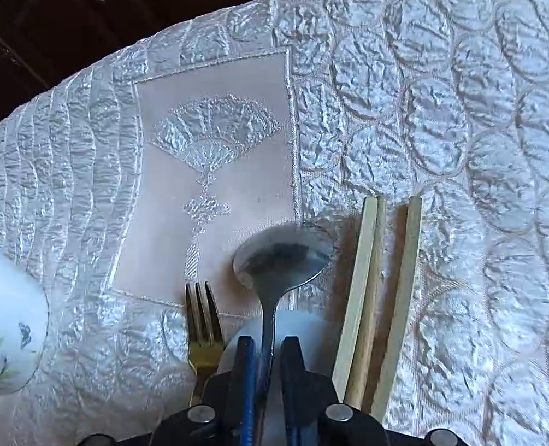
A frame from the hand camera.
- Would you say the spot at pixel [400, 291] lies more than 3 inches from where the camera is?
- yes
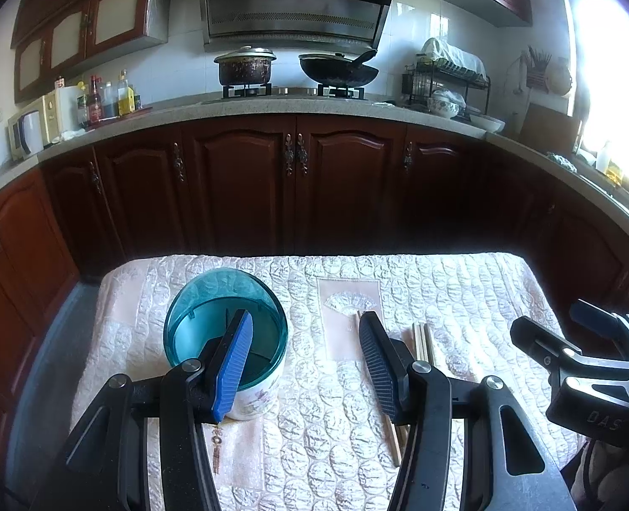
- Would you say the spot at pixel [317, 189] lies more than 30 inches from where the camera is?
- yes
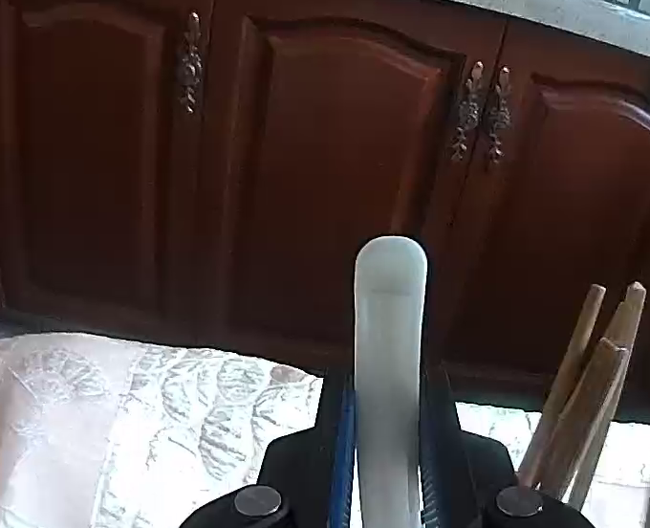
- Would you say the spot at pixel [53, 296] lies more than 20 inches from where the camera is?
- yes
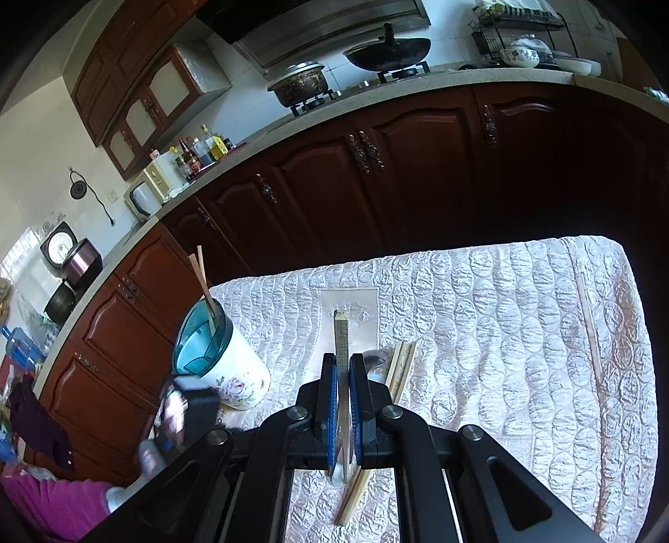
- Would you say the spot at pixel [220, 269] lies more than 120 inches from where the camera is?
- no
